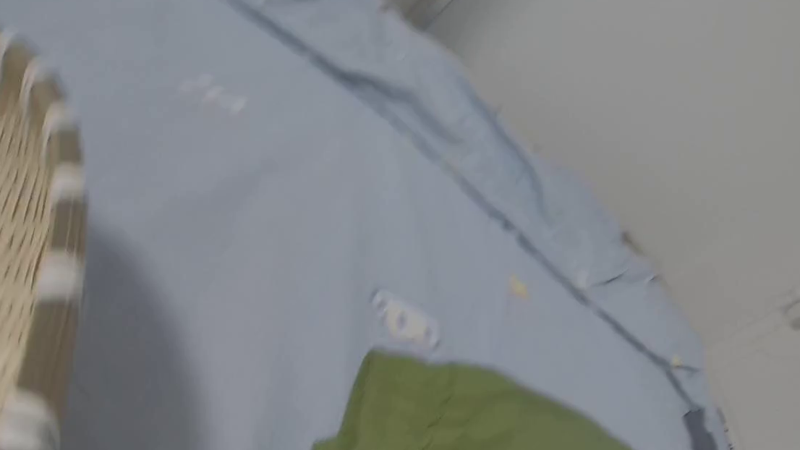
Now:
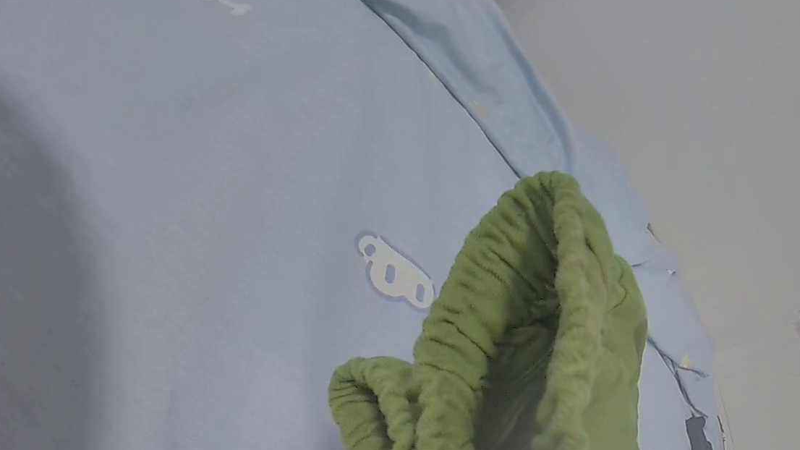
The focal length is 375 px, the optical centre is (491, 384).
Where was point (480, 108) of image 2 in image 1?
[453, 160]
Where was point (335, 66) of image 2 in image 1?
[327, 147]
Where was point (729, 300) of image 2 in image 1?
[713, 295]
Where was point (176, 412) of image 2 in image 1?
[262, 442]
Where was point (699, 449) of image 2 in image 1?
[701, 441]
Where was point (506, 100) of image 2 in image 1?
[475, 149]
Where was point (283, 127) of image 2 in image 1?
[298, 211]
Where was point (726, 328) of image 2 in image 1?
[714, 322]
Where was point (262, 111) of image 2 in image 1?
[280, 199]
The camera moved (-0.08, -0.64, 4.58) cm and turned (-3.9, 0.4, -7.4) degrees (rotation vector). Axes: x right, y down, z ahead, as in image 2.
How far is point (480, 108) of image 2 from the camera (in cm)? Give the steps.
Match in image 1: (453, 160)
Lens distortion: too large to triangulate
Depth by eye ≈ 35.4 cm
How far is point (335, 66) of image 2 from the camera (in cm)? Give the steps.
Match in image 1: (327, 147)
Lens distortion: too large to triangulate
Depth by eye ≈ 19.9 cm
